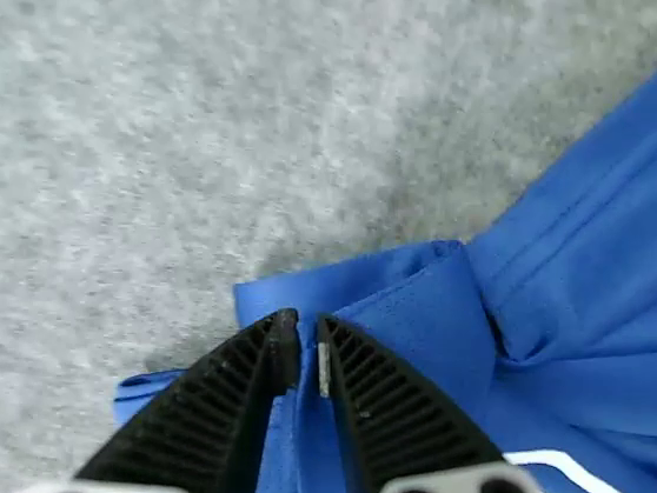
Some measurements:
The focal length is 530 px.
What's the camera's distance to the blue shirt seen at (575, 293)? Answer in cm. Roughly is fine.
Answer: Roughly 14 cm from the viewpoint.
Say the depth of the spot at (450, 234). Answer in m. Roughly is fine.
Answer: 0.15 m.
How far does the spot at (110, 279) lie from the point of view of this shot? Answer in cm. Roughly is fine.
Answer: Around 15 cm.
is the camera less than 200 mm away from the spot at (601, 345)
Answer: Yes
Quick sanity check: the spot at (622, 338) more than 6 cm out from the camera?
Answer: Yes
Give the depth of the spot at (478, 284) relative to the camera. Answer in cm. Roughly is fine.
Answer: 15 cm.
